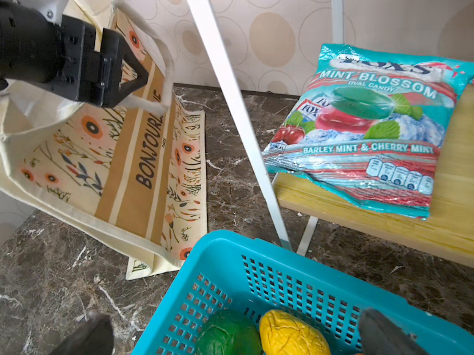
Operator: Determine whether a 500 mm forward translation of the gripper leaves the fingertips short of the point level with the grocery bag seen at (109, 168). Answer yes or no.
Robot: no
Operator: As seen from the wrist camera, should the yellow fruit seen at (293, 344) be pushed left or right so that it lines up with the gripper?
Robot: left
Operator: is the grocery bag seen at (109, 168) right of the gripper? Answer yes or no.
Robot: no
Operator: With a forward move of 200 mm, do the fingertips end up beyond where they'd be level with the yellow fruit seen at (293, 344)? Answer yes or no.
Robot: yes
